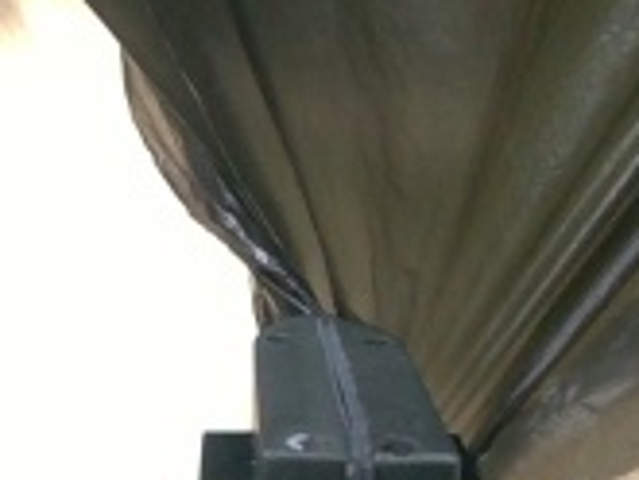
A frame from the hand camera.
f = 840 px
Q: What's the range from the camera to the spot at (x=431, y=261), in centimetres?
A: Approximately 14.8 cm.
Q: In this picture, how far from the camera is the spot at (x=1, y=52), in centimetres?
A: It's about 35.9 cm away.
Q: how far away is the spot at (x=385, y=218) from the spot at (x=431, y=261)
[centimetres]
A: 1.1 cm or so.
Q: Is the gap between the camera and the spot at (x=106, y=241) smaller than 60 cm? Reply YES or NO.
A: YES
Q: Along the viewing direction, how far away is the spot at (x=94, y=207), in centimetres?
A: The camera is 27.4 cm from the spot at (x=94, y=207).
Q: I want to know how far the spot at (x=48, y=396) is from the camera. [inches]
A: 8.7 in from the camera.
